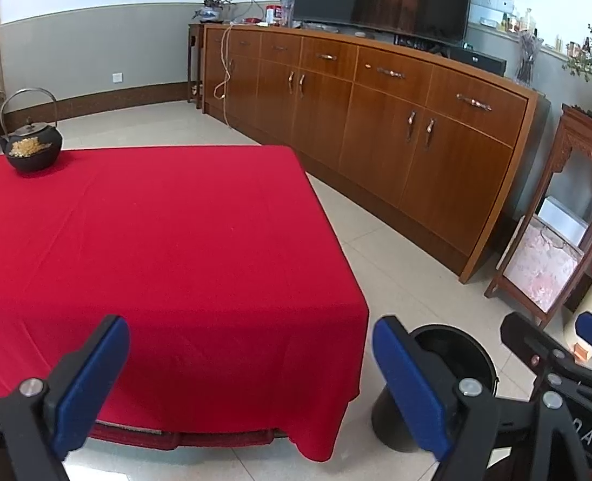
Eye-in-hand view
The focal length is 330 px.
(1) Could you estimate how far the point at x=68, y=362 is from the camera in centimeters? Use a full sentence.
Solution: The distance between the camera and the point at x=68, y=362 comes out to 8.1 centimetres.
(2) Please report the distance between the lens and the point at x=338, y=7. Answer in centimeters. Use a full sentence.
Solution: The point at x=338, y=7 is at a depth of 150.6 centimetres.
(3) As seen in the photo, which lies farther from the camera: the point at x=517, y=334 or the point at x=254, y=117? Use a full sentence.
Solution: In this photo, of the point at x=517, y=334 and the point at x=254, y=117, the more distant one is the point at x=254, y=117.
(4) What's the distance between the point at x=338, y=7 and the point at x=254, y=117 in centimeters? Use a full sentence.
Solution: The estimated distance from the point at x=254, y=117 to the point at x=338, y=7 is 87.0 centimetres.
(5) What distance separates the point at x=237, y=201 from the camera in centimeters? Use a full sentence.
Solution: The depth at the point at x=237, y=201 is 55.2 centimetres.
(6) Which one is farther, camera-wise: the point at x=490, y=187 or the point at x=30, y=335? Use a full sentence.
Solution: Of the point at x=490, y=187 and the point at x=30, y=335, the more remote from the camera is the point at x=490, y=187.
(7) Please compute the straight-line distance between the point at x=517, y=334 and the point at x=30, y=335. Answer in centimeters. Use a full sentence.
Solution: The segment joining the point at x=517, y=334 and the point at x=30, y=335 has a length of 50.0 centimetres.
